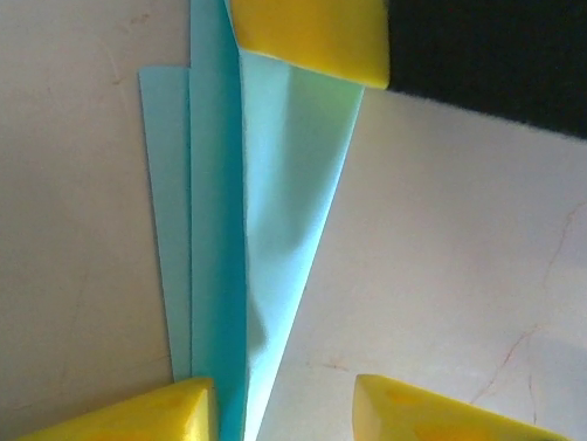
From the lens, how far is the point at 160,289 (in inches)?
3.40

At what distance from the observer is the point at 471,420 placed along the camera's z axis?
0.07 meters

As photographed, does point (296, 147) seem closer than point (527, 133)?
Yes

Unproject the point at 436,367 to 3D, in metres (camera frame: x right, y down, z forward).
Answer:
(0.042, 0.044, 0.137)

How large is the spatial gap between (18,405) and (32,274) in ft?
0.07

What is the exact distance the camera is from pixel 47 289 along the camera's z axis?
0.07 meters

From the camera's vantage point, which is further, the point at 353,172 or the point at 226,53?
the point at 353,172

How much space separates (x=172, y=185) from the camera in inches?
3.40

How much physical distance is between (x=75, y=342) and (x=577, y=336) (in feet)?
0.63

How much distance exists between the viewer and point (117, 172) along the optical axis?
0.08 meters

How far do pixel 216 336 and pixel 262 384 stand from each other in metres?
0.02

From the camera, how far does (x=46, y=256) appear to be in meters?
0.07

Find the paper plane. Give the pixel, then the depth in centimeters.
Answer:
[287, 181], 10.1 centimeters

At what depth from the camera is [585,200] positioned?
185 mm

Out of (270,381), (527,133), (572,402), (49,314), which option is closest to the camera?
(49,314)

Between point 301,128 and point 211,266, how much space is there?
3.6cm

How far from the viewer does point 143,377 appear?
0.09 metres

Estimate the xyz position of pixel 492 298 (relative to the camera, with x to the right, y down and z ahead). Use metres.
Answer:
(0.065, 0.026, 0.152)
